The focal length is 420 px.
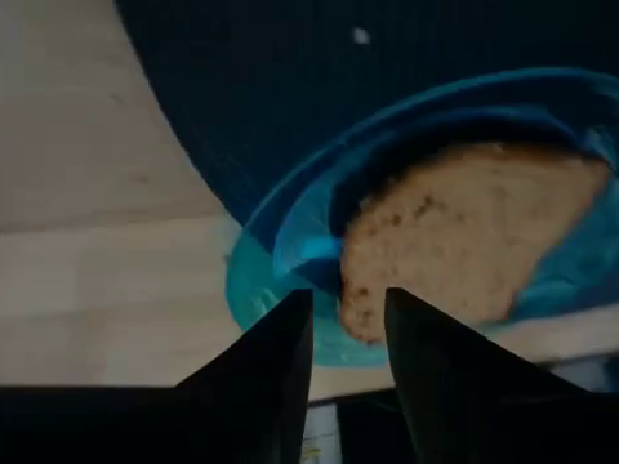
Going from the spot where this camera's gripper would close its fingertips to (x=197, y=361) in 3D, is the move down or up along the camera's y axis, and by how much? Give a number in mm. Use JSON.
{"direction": "down", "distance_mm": 47}

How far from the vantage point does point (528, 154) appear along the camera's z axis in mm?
116

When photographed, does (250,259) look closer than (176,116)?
No

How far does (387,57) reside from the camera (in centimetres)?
9.6

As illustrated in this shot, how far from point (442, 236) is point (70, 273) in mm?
125

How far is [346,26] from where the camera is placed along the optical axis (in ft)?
0.294

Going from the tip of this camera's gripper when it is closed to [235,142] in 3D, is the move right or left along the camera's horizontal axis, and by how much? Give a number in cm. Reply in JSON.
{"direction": "left", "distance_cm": 3.1}

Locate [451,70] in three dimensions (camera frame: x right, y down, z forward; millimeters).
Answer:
(35, -39, 101)

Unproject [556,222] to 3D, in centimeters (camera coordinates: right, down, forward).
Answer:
(8.0, -0.3, 13.4)

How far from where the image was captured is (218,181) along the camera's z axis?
0.117 meters

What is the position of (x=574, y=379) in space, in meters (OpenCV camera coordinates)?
(0.216, 0.120, 0.332)

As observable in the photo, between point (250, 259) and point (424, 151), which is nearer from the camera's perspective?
point (424, 151)

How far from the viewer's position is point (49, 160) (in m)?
0.106

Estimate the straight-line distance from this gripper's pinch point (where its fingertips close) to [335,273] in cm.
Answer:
4.0

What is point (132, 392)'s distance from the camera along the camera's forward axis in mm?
35

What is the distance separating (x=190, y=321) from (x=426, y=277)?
4.01 inches

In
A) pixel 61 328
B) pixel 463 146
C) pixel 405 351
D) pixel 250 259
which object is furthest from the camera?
pixel 61 328

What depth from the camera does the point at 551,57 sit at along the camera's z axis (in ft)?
0.337

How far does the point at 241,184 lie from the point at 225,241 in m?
0.030

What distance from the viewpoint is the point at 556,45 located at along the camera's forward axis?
0.101 metres

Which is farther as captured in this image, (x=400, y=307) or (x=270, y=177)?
(x=270, y=177)

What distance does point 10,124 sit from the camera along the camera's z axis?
0.097 meters

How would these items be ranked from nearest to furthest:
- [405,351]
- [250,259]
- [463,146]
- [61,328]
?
[405,351] < [463,146] < [250,259] < [61,328]

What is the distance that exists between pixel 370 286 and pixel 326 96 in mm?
70

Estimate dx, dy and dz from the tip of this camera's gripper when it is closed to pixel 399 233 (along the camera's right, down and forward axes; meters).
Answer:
(0.016, -0.019, 0.019)

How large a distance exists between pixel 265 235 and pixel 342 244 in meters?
0.025

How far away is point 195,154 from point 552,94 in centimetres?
9.6
